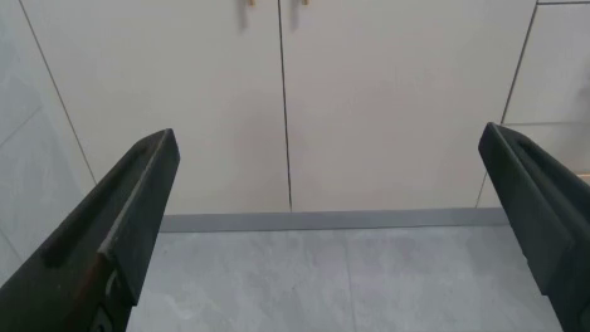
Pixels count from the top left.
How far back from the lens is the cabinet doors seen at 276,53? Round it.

69 cm

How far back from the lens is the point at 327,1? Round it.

64 cm

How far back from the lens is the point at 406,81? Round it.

72 cm

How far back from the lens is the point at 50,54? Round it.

69 cm

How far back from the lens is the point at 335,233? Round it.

102 cm

